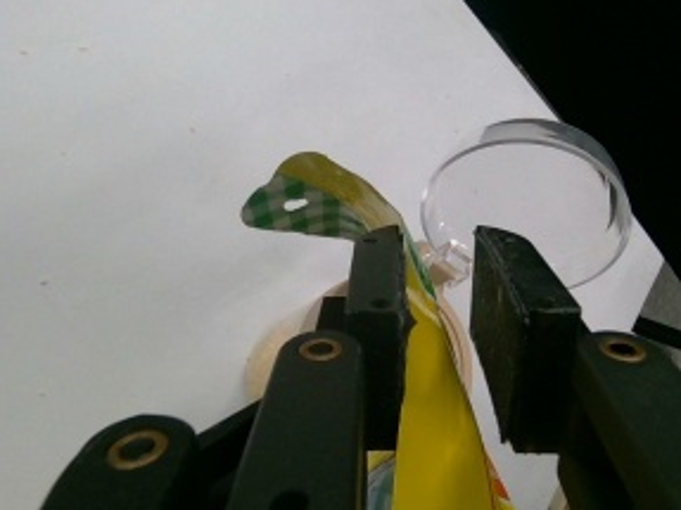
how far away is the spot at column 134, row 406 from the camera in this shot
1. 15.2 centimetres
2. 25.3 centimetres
2
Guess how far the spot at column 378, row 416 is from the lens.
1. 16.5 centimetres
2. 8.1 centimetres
2
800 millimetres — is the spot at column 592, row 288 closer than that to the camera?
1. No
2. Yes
2
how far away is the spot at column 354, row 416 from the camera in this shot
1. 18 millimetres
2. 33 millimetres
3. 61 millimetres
3
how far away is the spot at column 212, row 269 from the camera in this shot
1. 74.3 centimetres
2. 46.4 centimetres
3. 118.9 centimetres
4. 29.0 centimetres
4
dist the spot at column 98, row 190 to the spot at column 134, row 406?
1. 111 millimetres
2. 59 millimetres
1
